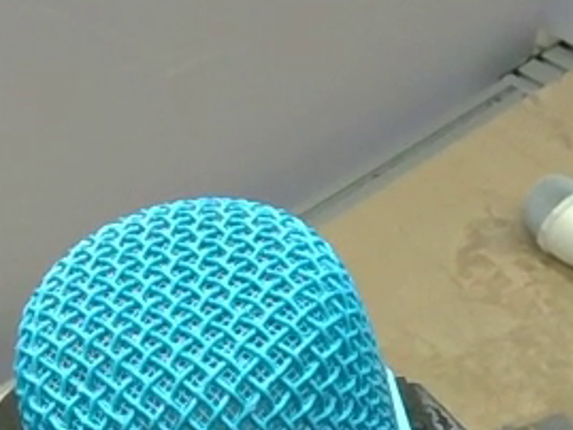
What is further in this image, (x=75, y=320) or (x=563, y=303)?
(x=563, y=303)

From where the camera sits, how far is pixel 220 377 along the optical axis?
3.68 inches

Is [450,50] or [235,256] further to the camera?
[450,50]

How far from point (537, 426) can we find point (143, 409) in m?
0.47

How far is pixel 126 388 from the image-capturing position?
0.09 meters

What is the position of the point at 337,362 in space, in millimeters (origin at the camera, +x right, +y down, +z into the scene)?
(5, 16, 100)

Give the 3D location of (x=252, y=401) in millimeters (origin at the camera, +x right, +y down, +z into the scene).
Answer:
(-4, 19, 93)

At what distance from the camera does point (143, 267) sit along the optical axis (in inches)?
4.01

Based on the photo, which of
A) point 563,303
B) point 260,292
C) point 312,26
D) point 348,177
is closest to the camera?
point 260,292

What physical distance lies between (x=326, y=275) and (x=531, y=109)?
66.9 centimetres

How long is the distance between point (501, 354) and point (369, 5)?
0.882 ft

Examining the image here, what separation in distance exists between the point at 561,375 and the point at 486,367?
4.4 cm

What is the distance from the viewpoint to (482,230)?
648 mm

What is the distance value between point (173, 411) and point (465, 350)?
501 millimetres

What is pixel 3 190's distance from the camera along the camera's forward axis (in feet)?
1.82

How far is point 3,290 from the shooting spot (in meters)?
0.59

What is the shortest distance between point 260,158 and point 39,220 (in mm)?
177

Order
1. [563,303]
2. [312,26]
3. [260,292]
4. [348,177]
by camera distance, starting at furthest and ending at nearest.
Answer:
[348,177], [312,26], [563,303], [260,292]

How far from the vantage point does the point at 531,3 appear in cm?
80.6

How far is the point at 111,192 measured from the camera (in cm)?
61.1

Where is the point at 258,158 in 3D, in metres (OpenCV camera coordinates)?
(-0.021, -0.040, 0.686)

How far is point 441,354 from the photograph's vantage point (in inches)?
22.57

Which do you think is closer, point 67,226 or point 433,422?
point 433,422
